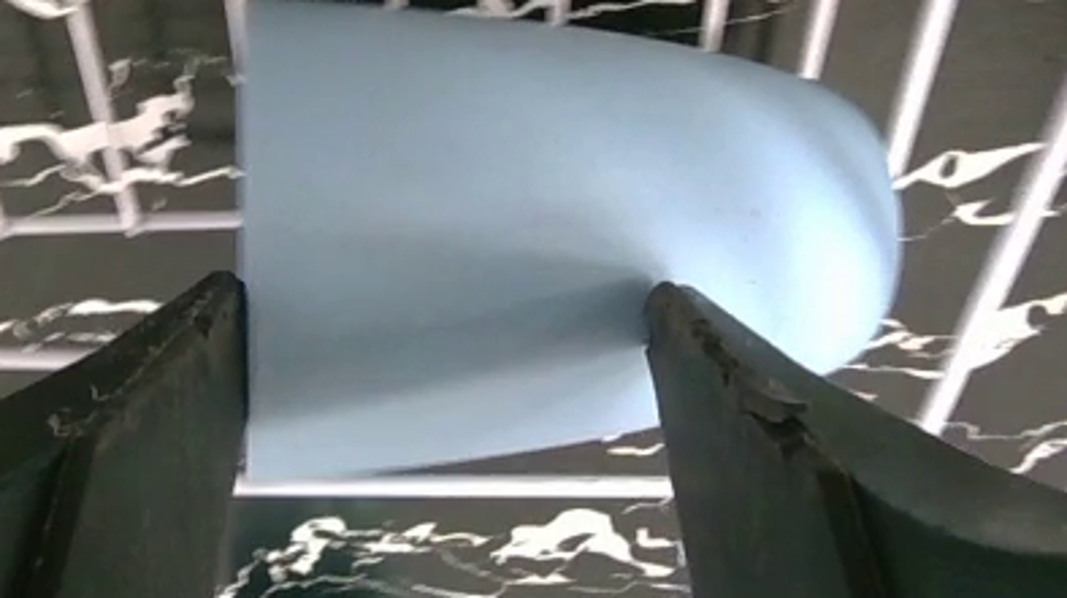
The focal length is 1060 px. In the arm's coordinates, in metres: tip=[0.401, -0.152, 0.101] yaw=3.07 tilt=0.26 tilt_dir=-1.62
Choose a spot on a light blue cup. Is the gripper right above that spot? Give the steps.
Light blue cup: pixel (472, 190)
Where the gripper would land: (458, 308)
Offset right in the picture ≈ 0.001 m
Offset up in the picture ≈ 0.016 m
Picture right, in the arm's axes = (cos(yaw), sin(yaw)) = (cos(3.07), sin(3.07)) = (-0.997, 0.072)
Picture up, in the arm's axes = (-sin(yaw), cos(yaw)) = (-0.072, -0.997)
Move = offset right · picture right + offset up · picture up = 0.001 · (-0.997, 0.072) + 0.016 · (-0.072, -0.997) = (-0.002, -0.016) m
Target = tip + move = (0.401, -0.152) + (-0.002, -0.016) = (0.399, -0.168) m
Distance to move = √((-0.002)² + (-0.016)²) = 0.016 m
Lined up (within 0.02 m)? 0.016 < 0.02, so yes
